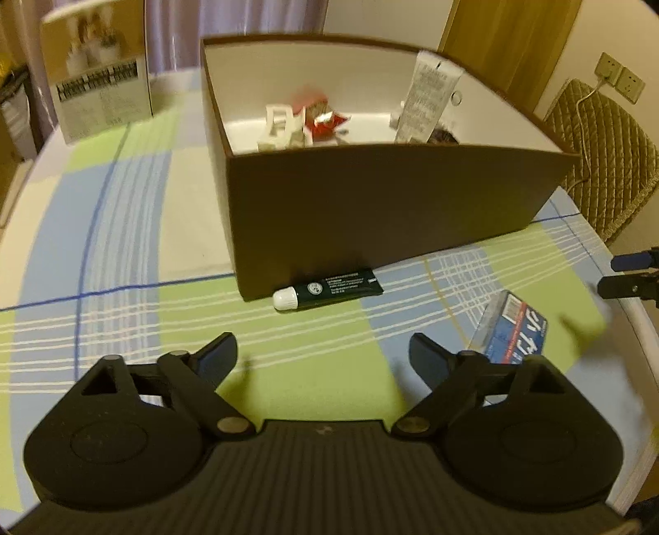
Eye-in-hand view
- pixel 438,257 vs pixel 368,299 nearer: Pixel 368,299
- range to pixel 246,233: 15.5 centimeters
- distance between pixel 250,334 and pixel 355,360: 7.2 centimeters
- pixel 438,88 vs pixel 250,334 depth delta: 3.2 centimeters
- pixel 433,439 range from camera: 5.7 centimeters
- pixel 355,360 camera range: 19.8 centimeters
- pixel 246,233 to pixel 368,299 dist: 11.3 centimeters
